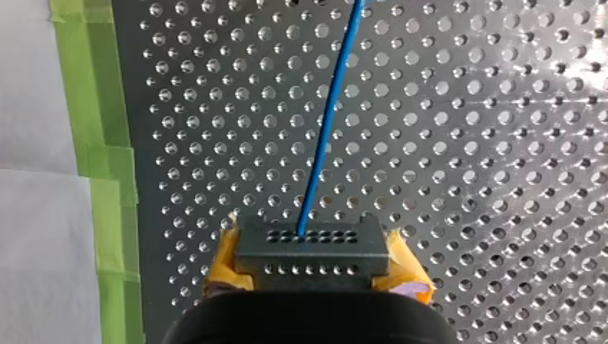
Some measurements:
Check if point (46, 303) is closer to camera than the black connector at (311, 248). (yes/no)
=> No
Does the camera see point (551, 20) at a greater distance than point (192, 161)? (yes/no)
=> No
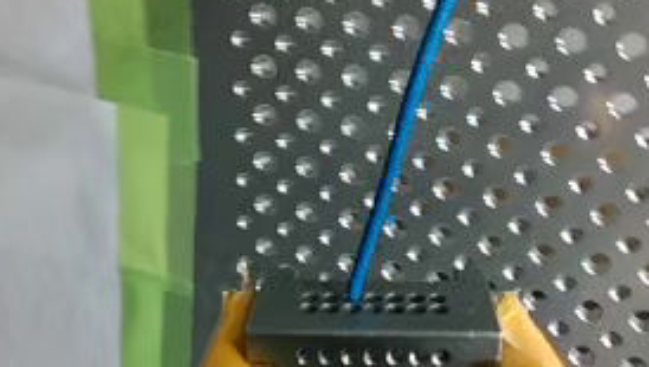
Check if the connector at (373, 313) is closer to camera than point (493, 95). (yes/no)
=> Yes
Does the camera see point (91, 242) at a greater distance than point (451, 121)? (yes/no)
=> Yes
